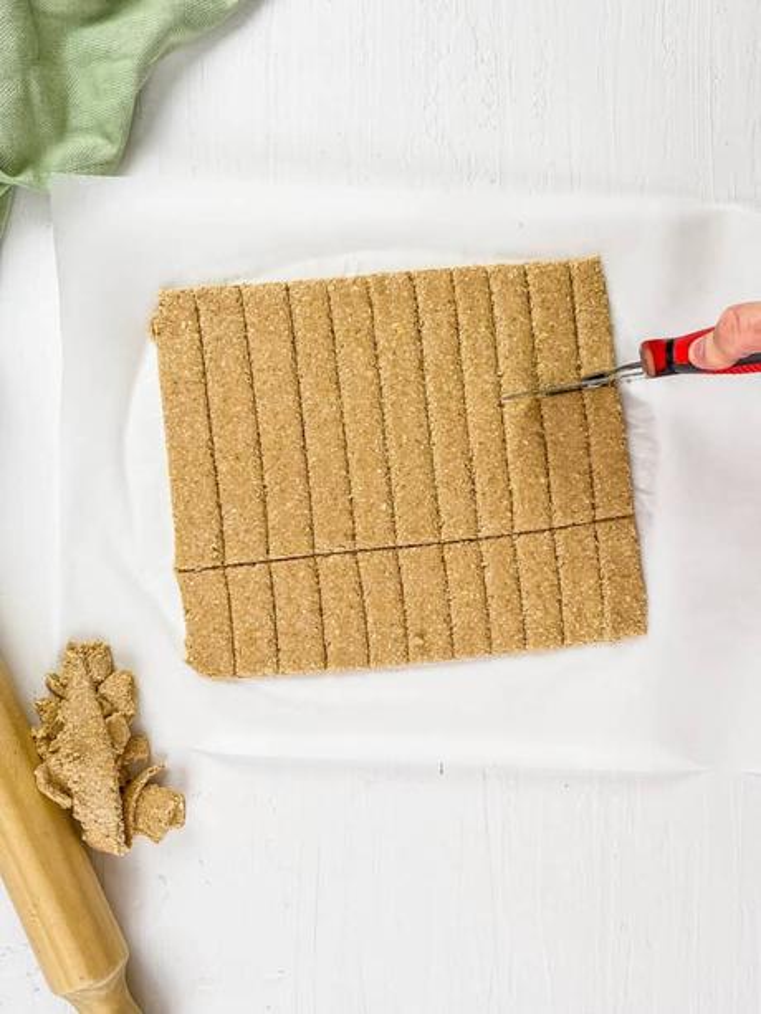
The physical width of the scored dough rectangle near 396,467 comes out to 26.0 centimeters.
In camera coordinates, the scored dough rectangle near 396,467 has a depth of 103.5 centimeters.
